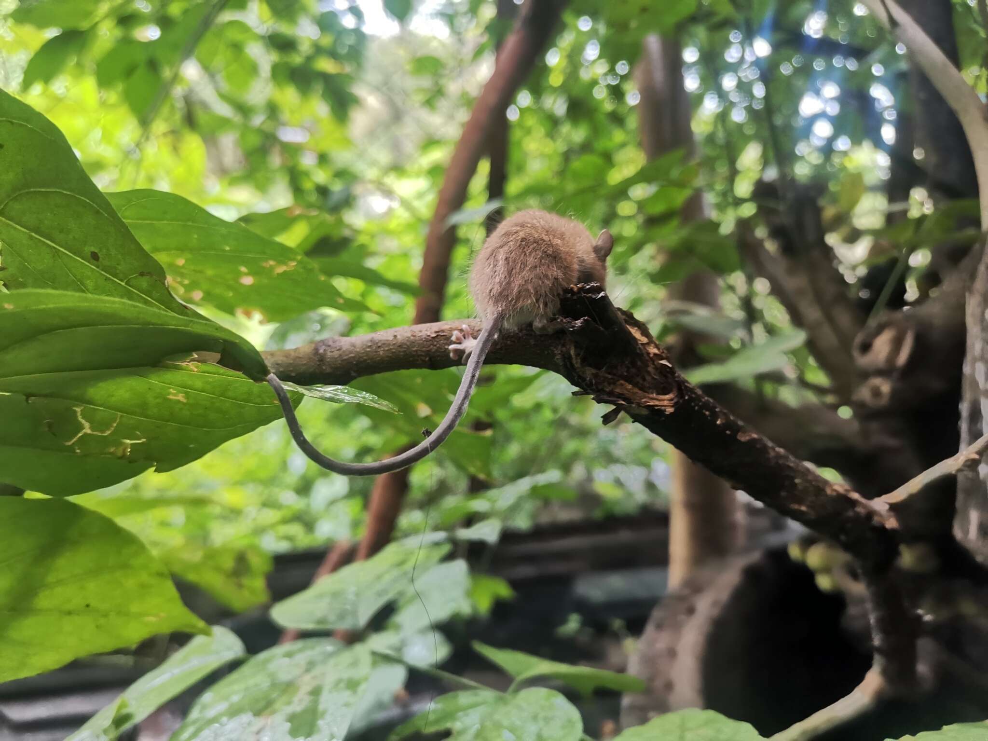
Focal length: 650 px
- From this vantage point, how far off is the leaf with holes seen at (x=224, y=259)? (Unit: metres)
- approx. 0.252 m
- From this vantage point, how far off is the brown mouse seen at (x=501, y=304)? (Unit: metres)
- approx. 0.199 m
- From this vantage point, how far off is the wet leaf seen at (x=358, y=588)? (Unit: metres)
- approx. 0.338 m
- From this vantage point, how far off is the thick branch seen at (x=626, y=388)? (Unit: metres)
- approx. 0.197 m
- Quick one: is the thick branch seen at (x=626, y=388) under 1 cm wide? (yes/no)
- no
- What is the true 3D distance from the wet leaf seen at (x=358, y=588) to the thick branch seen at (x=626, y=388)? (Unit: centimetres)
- approx. 20.8 cm
